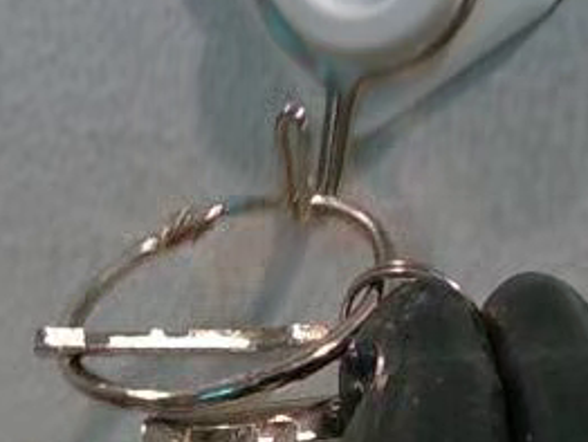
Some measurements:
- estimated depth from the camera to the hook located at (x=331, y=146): 13.0 centimeters
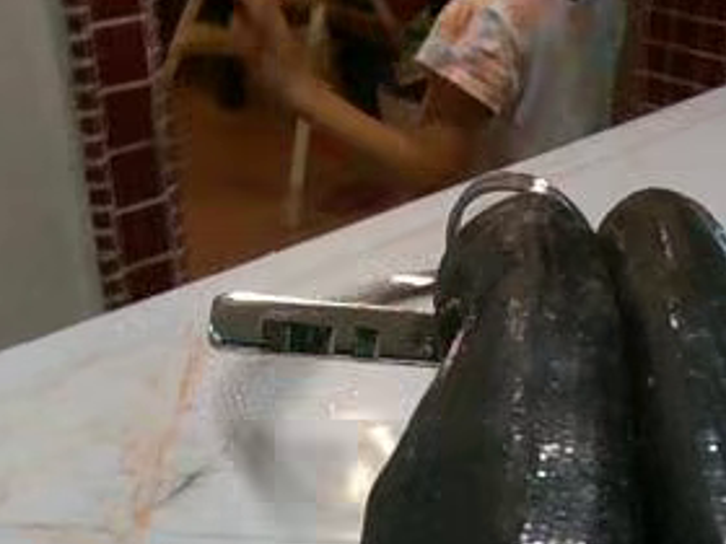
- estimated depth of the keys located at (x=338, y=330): 11.4 centimeters
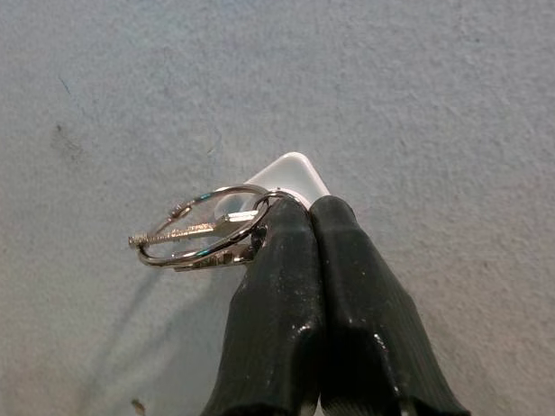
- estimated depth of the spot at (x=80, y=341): 16.8 centimeters
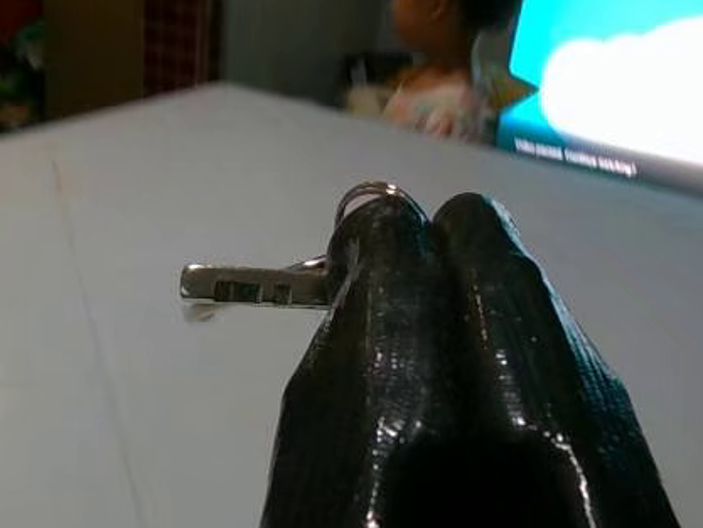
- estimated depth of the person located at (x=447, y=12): 96.2 centimeters
